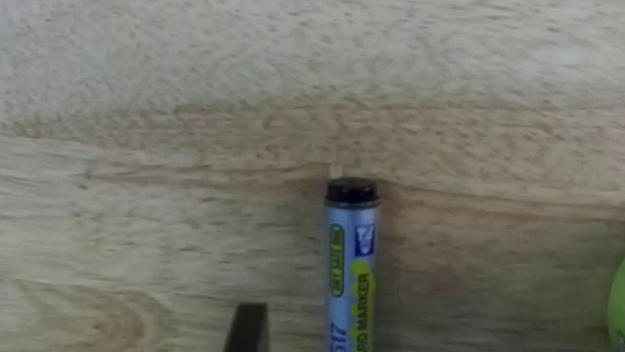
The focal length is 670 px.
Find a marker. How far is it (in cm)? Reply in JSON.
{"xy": [350, 199], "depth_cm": 21.3}
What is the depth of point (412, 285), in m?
0.239
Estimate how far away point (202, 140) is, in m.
0.223
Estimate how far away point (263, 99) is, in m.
0.220
